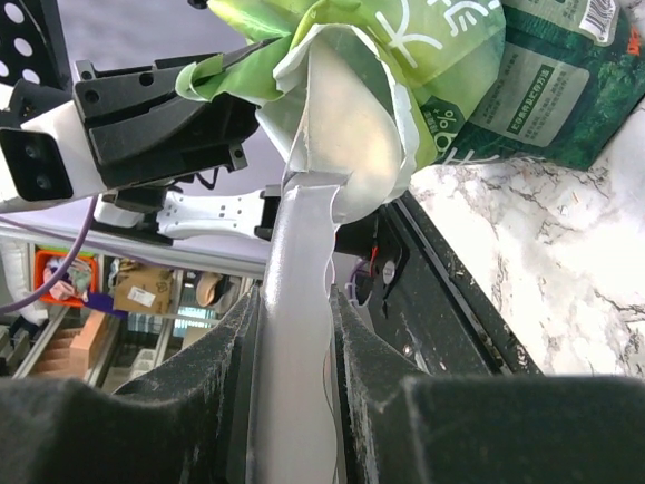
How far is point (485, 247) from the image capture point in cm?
34.6

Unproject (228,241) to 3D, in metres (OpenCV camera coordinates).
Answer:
(-0.186, -0.001, 0.865)

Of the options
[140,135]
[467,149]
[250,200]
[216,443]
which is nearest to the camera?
[216,443]

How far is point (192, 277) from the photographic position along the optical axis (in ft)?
8.686

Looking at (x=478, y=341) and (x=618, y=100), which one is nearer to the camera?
(x=618, y=100)

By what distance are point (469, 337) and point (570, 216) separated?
0.127 metres

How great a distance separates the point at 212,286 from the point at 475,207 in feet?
7.645

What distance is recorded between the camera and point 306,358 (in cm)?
11.4

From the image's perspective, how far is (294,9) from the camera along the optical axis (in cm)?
23.7

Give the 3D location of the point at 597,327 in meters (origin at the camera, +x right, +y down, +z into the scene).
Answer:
(0.146, 0.045, 0.233)

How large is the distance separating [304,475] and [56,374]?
104.72 inches

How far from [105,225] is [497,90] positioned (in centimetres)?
52.2

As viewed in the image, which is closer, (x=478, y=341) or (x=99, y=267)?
(x=478, y=341)

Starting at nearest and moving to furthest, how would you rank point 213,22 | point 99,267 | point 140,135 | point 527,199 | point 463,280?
point 140,135
point 527,199
point 463,280
point 213,22
point 99,267

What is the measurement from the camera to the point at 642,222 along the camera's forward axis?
218 millimetres

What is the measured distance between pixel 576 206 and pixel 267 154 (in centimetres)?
62.1

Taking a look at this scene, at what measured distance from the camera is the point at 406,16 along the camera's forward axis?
20.9 cm

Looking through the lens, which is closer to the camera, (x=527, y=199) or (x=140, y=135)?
(x=140, y=135)

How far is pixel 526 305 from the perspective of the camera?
0.950ft

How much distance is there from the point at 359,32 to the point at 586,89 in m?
0.131

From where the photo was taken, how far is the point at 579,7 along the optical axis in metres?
0.222

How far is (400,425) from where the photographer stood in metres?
0.041

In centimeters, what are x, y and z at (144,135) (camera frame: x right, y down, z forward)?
(-10.3, -6.2, 25.0)
